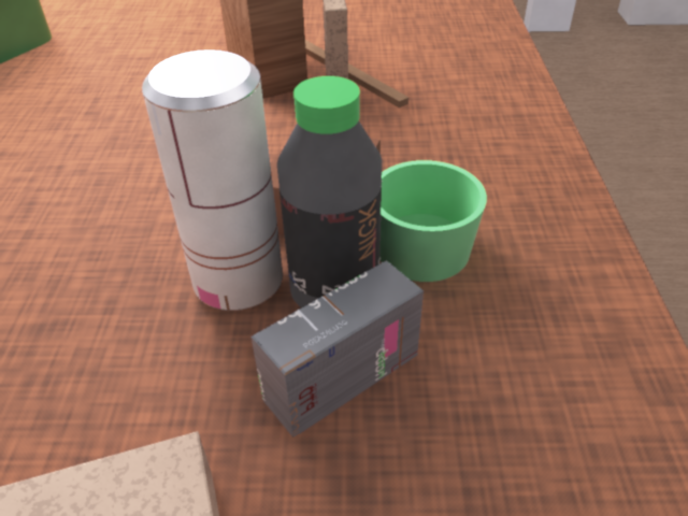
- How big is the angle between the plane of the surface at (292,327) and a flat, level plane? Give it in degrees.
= 0
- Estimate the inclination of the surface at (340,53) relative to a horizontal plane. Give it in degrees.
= 90
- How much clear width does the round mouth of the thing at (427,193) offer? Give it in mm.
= 60
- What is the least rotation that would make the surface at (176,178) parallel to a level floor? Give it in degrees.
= 90
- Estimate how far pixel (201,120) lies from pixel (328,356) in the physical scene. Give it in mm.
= 116
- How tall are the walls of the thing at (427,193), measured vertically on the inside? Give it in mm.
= 36
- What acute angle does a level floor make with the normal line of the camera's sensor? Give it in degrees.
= 43
